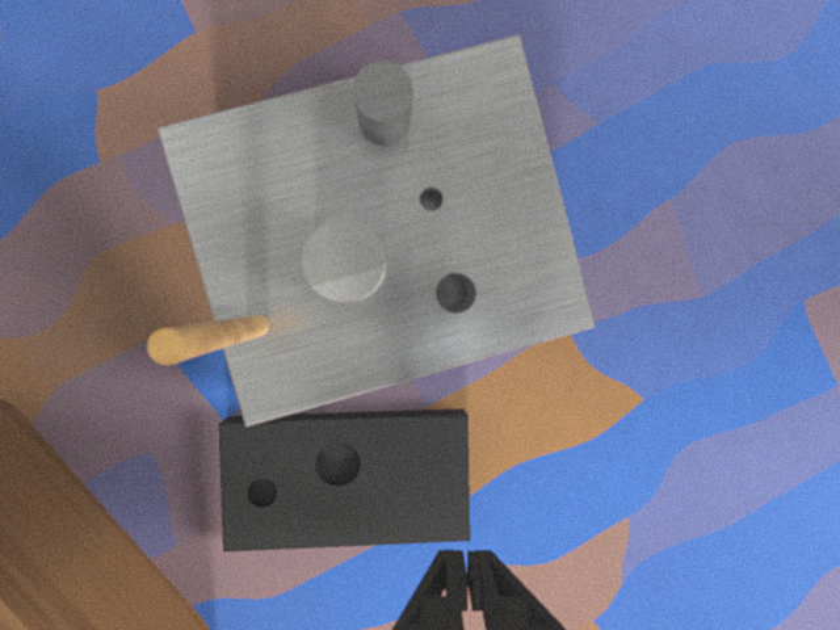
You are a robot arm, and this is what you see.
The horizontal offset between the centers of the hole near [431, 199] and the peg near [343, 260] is 1 in.
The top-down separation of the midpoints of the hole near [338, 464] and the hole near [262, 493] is 1 in.
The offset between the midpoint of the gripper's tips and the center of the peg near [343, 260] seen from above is 3 in.
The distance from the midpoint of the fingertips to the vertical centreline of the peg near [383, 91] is 4 in.
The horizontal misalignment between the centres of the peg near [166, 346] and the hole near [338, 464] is 2 in.
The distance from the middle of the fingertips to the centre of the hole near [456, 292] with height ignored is 3 in.
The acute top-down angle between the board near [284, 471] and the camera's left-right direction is 1°.
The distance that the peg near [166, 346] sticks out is 2 in.
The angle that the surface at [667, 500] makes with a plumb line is 90°.
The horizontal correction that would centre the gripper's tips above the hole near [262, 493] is 2 in.
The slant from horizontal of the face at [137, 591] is 90°.
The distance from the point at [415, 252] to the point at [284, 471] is 3 in.
